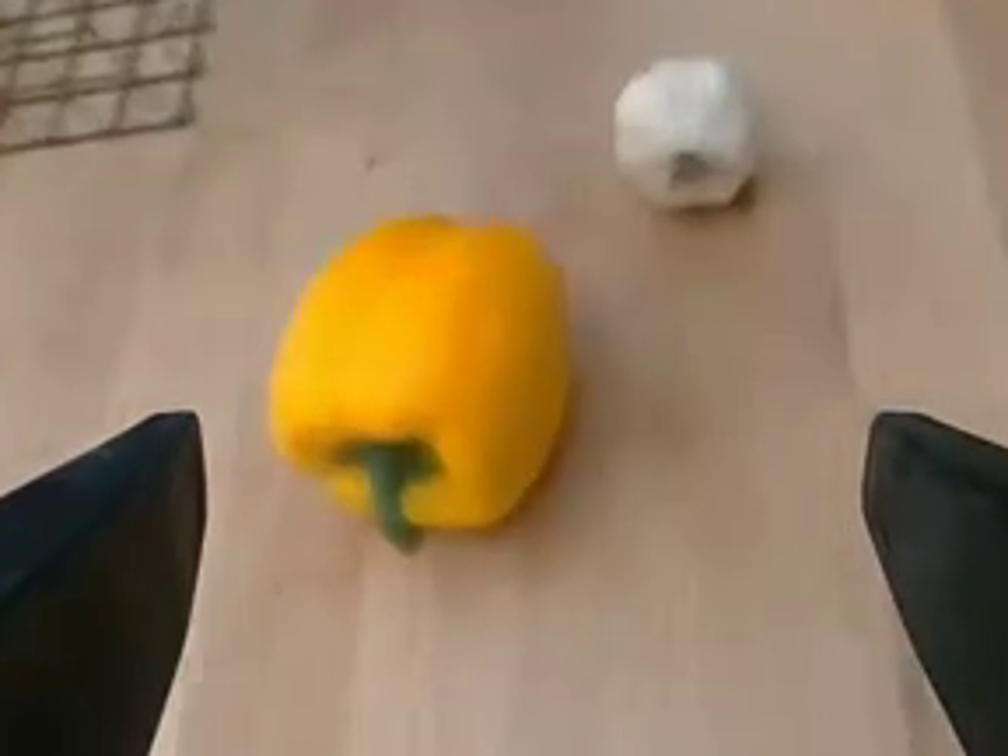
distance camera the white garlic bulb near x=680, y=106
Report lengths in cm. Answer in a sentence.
Seen from the camera, the white garlic bulb near x=680, y=106 lies at a depth of 33.6 centimetres.
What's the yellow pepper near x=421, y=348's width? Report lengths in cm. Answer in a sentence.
A grasp on the yellow pepper near x=421, y=348 requires a jaw opening of about 7.6 centimetres.
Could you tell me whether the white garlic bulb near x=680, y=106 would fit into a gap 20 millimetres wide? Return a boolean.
false
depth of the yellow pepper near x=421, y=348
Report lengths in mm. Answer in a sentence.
The estimated depth of the yellow pepper near x=421, y=348 from the camera is 275 millimetres.
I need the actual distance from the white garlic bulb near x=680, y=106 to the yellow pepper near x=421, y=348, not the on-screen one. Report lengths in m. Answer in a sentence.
The segment joining the white garlic bulb near x=680, y=106 and the yellow pepper near x=421, y=348 has a length of 0.119 metres.
